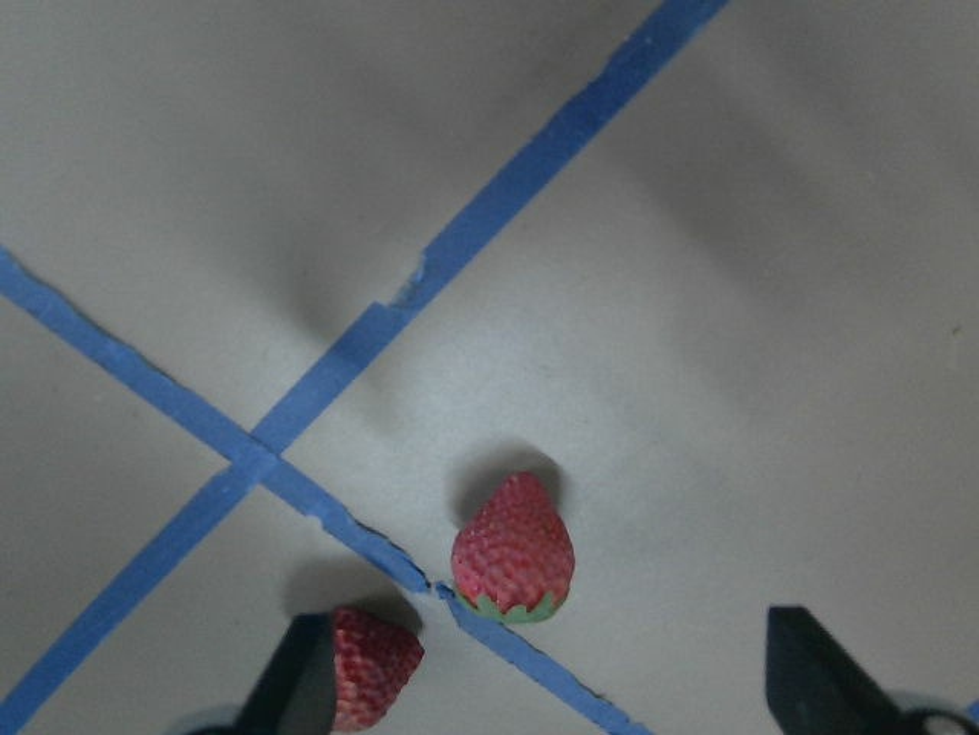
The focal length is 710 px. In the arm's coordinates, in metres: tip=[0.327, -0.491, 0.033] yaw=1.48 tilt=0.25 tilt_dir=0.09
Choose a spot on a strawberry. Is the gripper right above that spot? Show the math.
Strawberry: pixel (511, 555)
Spot straight below the gripper: (540, 594)
Gap right in the picture ≈ -0.007 m
Gap up in the picture ≈ 0.009 m
Picture right, in the arm's axes = (cos(yaw), sin(yaw)) = (cos(1.48), sin(1.48)) = (0.091, 0.996)
Picture up, in the arm's axes = (-sin(yaw), cos(yaw)) = (-0.996, 0.091)
Move = gap right × picture right + gap up × picture up = -0.007 × (0.091, 0.996) + 0.009 × (-0.996, 0.091) = (-0.010, -0.006) m
Goal = tip + move = (0.327, -0.491) + (-0.010, -0.006) = (0.317, -0.497) m
Length of the move = √((-0.010)² + (-0.006)²) = 0.012 m
Lined up (within 0.02 m)? 0.012 < 0.02, so yes
